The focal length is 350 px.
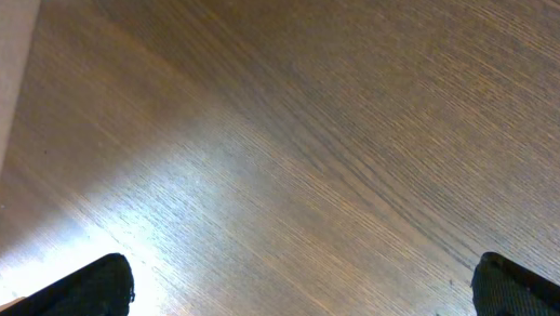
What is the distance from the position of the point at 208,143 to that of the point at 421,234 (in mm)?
185

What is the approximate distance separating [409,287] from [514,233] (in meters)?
0.086

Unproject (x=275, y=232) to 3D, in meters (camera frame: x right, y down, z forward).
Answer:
(-0.003, 0.062, 0.300)

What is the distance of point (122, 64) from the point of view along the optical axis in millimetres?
320

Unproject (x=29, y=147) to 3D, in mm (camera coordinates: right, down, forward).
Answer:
(-272, -12, 402)

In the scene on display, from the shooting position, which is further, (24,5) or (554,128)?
(24,5)

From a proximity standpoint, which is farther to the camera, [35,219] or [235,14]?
[35,219]

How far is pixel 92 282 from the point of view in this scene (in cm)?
8.3

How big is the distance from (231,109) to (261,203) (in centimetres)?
8.2

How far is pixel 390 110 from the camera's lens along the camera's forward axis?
0.236 m

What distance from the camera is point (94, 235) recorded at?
15.54 inches

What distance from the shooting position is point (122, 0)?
0.993 feet

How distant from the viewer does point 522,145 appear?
20.9cm

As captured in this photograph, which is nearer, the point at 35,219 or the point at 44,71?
the point at 44,71

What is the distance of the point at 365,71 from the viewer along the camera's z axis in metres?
0.237

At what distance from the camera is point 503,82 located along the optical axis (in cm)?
20.5

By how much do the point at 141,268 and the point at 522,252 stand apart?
1.138ft

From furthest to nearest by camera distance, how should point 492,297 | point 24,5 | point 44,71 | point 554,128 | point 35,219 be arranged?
point 35,219
point 44,71
point 24,5
point 554,128
point 492,297

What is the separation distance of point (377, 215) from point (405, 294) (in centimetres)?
6.7

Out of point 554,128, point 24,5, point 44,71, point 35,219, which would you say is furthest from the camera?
point 35,219

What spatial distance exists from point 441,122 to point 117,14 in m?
0.280

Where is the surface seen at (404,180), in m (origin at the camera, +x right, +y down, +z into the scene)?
(0.089, 0.016, 0.245)

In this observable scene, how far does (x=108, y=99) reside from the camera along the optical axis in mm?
337
